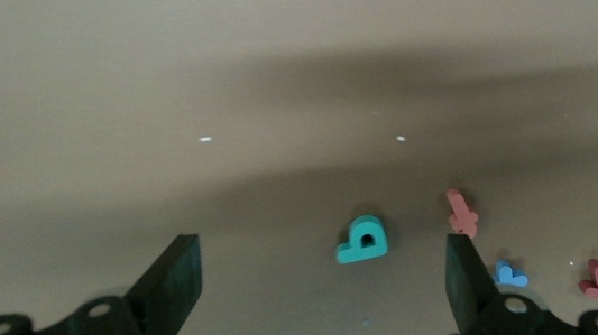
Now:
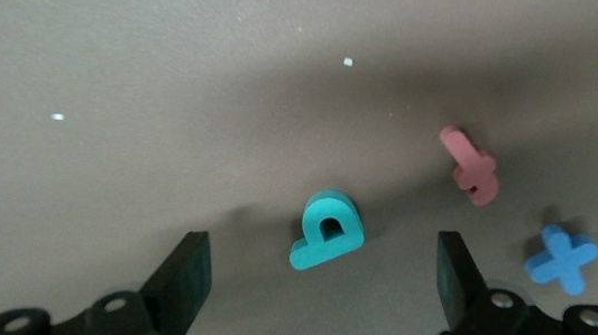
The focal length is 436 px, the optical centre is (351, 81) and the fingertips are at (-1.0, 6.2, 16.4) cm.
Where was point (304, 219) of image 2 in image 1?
[351, 232]
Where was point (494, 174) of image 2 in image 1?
[475, 224]
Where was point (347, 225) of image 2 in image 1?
[378, 240]
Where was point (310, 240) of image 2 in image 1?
[352, 245]
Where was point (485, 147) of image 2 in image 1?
[473, 206]
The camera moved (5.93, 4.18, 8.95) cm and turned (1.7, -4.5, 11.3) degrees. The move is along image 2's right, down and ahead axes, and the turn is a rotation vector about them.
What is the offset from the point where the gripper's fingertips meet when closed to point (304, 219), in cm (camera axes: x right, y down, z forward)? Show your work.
Match in image 1: (351, 232)
Lens distortion: small
Without the rotation = (351, 232) rotated by (-1.7, 4.5, -11.3) degrees = (417, 241)
Parallax in x = 417 - 304 = 113 px
Pixels from centre = 417 - 351 = 66 px
Depth = (focal length * move right - pixels from centre * move ahead) / parallax = (436 * 5.93 - 66 * 8.95) / 113 = (2585.48 - 590.7) / 113 = 1994.78 / 113 = 17.7 cm
Right of the camera = (x - centre x) * depth / focal length = (304 - 351) * 17.7 / 436 = -1.9 cm
Down from the camera = (y - centre y) * depth / focal length = (219 - 81) * 17.7 / 436 = 5.6 cm
From the fingertips = (right, down, depth) - fingertips = (-1.9, 5.6, 17.7) - (-1.0, 6.2, 16.4) = (-0.9, -0.6, 1.3) cm
Would the fingertips close on that exact spot? maybe
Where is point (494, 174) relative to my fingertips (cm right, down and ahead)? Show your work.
Match in image 1: (475, 224)
Lens distortion: small
Without the rotation = (475, 224) rotated by (-1.7, 4.5, -11.3) degrees = (542, 211)
Parallax in x = 542 - 494 = 48 px
Pixels from centre = 542 - 351 = 191 px
Depth = (focal length * move right - pixels from centre * move ahead) / parallax = (436 * 5.93 - 191 * 8.95) / 48 = (2585.48 - 1709.45) / 48 = 876.03 / 48 = 18.3 cm
Right of the camera = (x - centre x) * depth / focal length = (494 - 351) * 18.3 / 436 = 6.0 cm
Down from the camera = (y - centre y) * depth / focal length = (174 - 81) * 18.3 / 436 = 3.9 cm
From the fingertips = (right, down, depth) - fingertips = (6.0, 3.9, 18.3) - (-1.0, 6.2, 16.4) = (7.0, -2.3, 1.9) cm
Would the fingertips close on that exact spot? no
